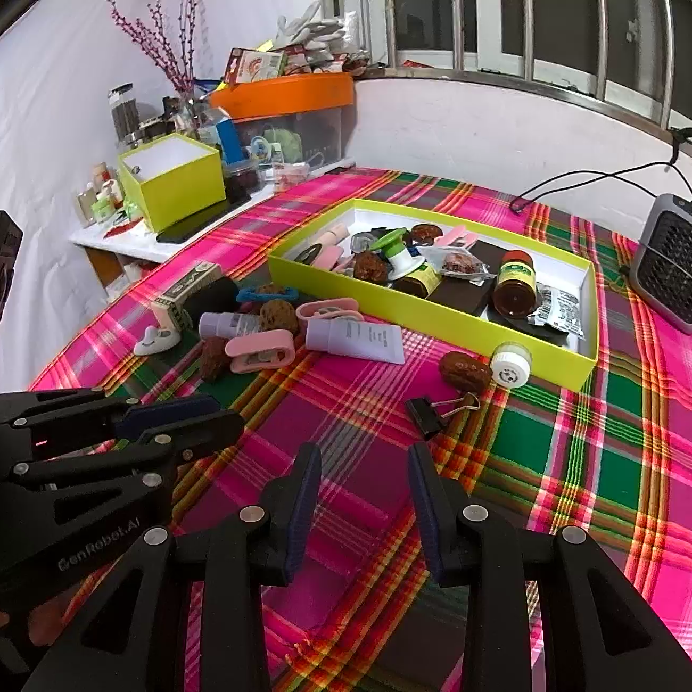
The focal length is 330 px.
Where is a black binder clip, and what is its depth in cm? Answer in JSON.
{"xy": [427, 419], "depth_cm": 19.0}
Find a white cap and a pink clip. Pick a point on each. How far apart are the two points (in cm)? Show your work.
White cap: pixel (510, 366), depth ≈ 19.5 cm
Pink clip: pixel (264, 349), depth ≈ 21.3 cm
Difference in the image plane ≈ 16.0 cm
Depth difference = 21.3 − 19.5 = 1.8 cm
Total distance = √(difference in the image plane² + depth difference²) = √(16.0² + 1.8²) = 16.1 cm
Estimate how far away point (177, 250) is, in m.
0.39
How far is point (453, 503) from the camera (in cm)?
8.3
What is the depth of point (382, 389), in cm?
21.4
